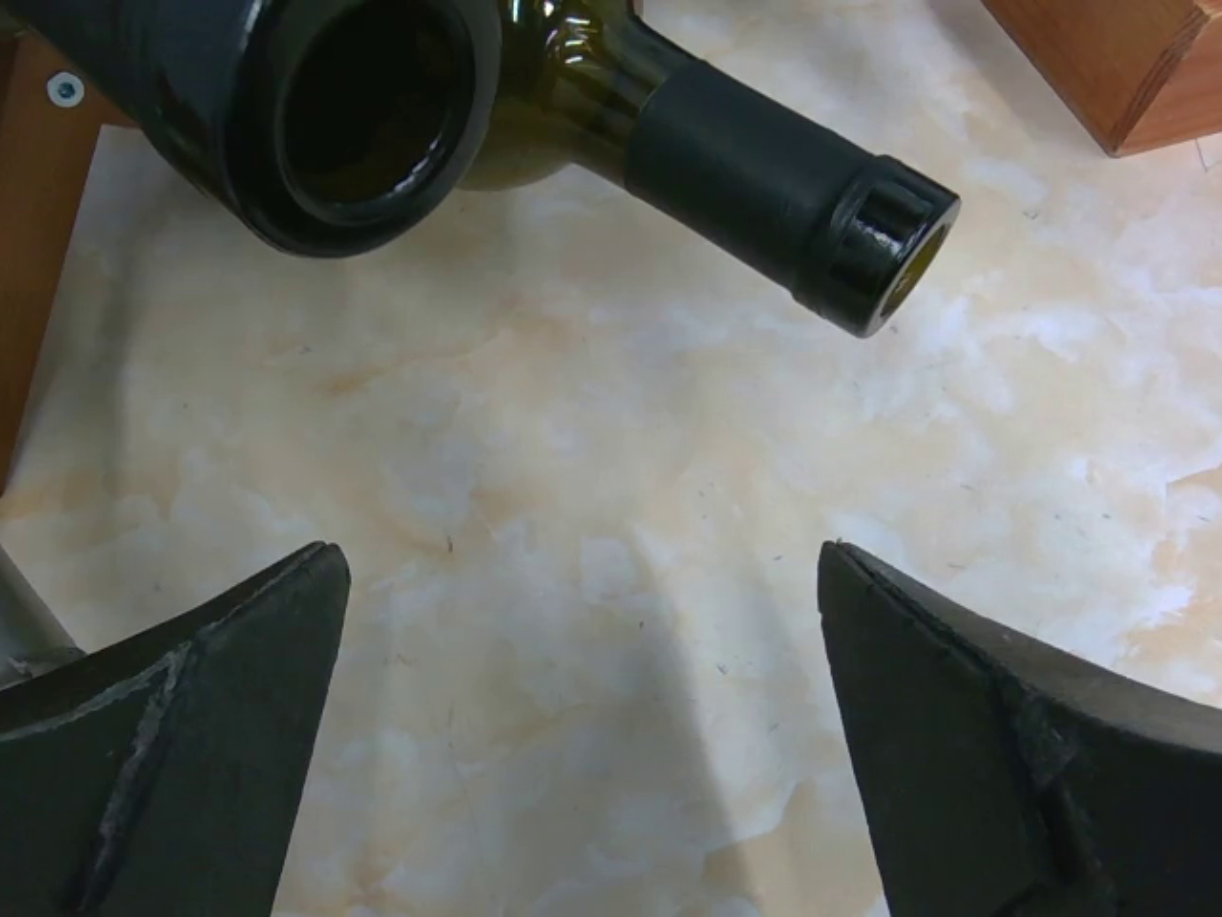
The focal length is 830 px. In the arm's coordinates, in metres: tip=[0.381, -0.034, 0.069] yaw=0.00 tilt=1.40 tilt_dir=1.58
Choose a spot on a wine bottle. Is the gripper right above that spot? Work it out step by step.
Wine bottle: at (829, 218)
Going straight down, the gripper lands at: (596, 655)
Offset right in the image: about 0.046 m
Offset up in the image: about 0.048 m
Image right, in the arm's axes = (cos(yaw), sin(yaw)) = (cos(0.00), sin(0.00)) = (1.000, 0.000)
Image up, in the arm's axes = (-sin(yaw), cos(yaw)) = (0.000, 1.000)
Move = offset right * image right + offset up * image up = 0.046 * (1.000, 0.000) + 0.048 * (0.000, 1.000) = (0.046, 0.048) m
Goal = tip + move = (0.381, -0.034) + (0.046, 0.048) = (0.427, 0.014) m
Distance to move = sqrt(0.046^2 + 0.048^2) = 0.066 m
Lined up (within 0.02 m)? 0.066 >= 0.02, so no
